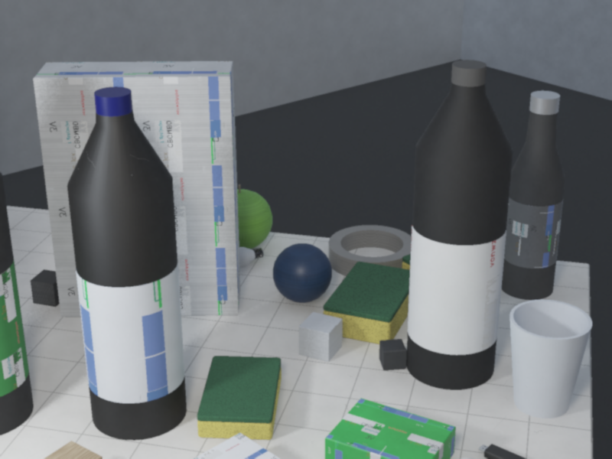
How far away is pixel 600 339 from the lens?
2.601 meters

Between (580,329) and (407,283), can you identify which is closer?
(580,329)

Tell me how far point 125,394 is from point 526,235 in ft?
1.578

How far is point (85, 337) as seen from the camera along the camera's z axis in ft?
2.965

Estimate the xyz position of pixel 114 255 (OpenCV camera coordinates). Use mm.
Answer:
(-158, 22, 846)

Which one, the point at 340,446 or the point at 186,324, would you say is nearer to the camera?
the point at 340,446

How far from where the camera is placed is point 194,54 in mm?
4002

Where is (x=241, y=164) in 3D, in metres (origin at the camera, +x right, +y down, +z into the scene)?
(-0.235, -0.238, 3.733)

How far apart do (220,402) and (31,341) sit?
0.850 feet

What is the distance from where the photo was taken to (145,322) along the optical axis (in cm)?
87.7

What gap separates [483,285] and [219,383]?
0.262m

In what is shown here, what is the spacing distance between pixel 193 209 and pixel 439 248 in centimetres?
27.8

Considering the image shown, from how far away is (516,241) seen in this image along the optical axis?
1138 mm

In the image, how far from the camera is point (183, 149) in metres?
1.047

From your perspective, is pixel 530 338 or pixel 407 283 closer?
pixel 530 338

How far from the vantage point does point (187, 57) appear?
398.4cm

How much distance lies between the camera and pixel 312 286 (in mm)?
1120
